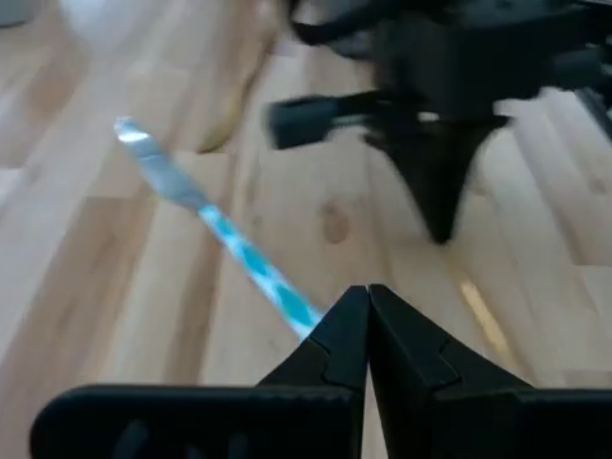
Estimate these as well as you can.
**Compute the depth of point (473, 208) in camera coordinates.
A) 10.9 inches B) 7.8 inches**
A)

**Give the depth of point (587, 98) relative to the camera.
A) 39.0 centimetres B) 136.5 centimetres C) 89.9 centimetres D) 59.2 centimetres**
A)

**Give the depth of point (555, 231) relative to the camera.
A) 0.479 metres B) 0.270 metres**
B)

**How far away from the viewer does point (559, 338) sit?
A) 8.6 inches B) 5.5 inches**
A)

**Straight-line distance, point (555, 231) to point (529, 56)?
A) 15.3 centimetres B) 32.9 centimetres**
A)

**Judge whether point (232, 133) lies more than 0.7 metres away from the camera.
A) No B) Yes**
A)

